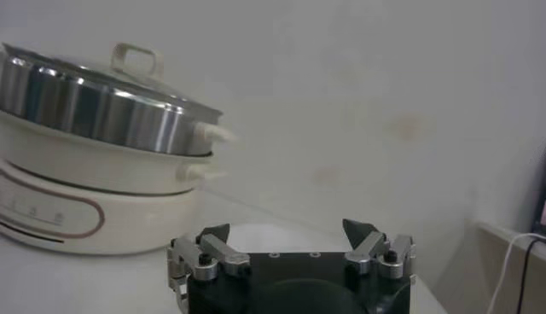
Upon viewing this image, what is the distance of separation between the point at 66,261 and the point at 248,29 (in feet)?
2.181

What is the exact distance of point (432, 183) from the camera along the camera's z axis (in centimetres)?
71.2

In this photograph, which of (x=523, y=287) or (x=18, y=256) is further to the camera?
(x=523, y=287)

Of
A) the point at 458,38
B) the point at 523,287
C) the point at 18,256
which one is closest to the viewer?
the point at 18,256

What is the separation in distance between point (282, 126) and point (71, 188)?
51.0 centimetres

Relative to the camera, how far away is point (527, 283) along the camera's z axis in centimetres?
52.5

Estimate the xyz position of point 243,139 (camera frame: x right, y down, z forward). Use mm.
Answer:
(-85, -61, 759)

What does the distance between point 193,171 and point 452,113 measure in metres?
0.650

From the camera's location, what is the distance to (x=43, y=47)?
816 millimetres

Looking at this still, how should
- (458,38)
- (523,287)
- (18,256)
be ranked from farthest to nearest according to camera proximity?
(458,38) → (523,287) → (18,256)

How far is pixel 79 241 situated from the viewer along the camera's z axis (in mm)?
339

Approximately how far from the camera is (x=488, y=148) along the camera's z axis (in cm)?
69.3

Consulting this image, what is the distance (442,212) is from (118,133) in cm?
74.3

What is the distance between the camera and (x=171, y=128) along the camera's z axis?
360 millimetres

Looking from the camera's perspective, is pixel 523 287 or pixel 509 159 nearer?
pixel 523 287

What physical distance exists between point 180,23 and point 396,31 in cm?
57.6

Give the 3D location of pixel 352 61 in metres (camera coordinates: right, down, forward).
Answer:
(0.198, -0.255, 0.712)

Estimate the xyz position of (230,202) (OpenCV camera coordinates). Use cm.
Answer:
(-11.8, 10.8, 75.0)

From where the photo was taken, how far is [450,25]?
680mm

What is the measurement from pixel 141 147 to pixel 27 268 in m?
0.179

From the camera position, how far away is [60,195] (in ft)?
1.053

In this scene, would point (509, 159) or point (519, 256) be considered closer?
point (519, 256)

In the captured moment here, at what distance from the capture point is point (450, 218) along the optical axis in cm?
71.3
